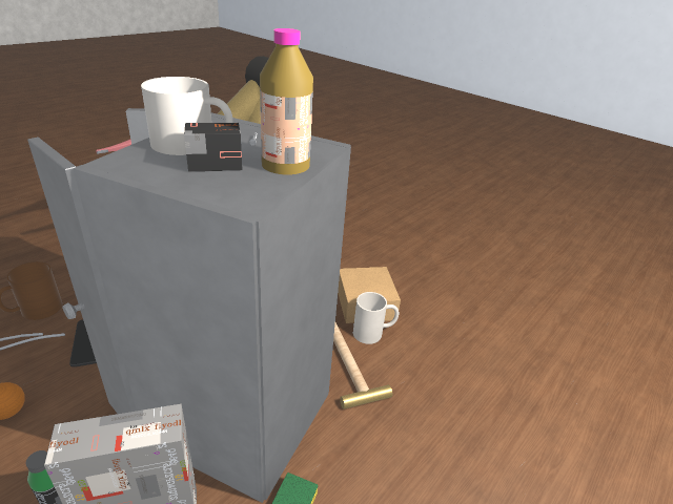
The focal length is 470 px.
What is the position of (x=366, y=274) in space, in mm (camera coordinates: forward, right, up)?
(1269, 81, -61)

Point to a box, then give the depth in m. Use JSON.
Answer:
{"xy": [366, 282], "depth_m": 1.238}

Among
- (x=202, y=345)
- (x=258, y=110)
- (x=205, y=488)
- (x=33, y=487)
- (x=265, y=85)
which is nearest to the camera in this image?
(x=265, y=85)

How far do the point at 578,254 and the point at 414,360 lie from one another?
80.3cm

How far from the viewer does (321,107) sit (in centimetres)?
269.4

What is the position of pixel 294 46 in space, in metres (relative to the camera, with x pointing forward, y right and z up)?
(0.543, -0.048, 0.237)

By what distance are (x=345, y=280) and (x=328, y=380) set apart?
1.062ft

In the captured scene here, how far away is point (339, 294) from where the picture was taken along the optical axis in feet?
4.22

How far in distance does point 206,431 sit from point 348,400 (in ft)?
1.03

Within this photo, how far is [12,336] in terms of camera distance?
1083 mm

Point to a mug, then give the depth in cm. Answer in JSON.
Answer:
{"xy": [177, 110], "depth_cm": 60.2}

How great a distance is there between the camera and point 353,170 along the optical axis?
6.556 ft

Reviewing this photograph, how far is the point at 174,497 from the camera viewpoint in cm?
71.6

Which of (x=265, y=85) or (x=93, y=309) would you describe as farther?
(x=93, y=309)

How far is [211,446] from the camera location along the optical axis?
0.79 meters

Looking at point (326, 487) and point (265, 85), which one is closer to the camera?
point (265, 85)

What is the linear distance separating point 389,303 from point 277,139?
69.9 centimetres

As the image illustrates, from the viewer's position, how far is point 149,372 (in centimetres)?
75.1

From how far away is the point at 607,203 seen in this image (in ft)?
6.25
